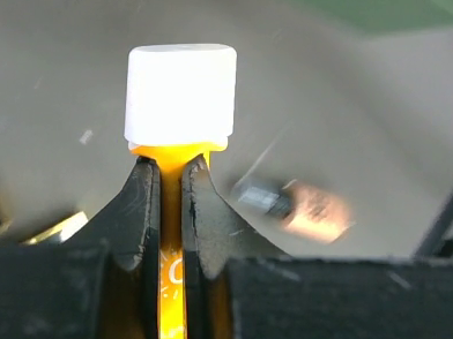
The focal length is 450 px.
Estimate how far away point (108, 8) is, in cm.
34.0
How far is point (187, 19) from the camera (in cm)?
35.9
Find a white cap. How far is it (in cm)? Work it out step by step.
Pixel: (180, 83)
Edge pixels: (127, 95), (234, 95)
Size in the image = 234 - 127 = 107 px
Real size ~ 3.2 cm
Distance from the camera = focal length * real size / size in the image = 450 * 3.2 / 107 = 13.5 cm
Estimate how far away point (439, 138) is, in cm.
43.5
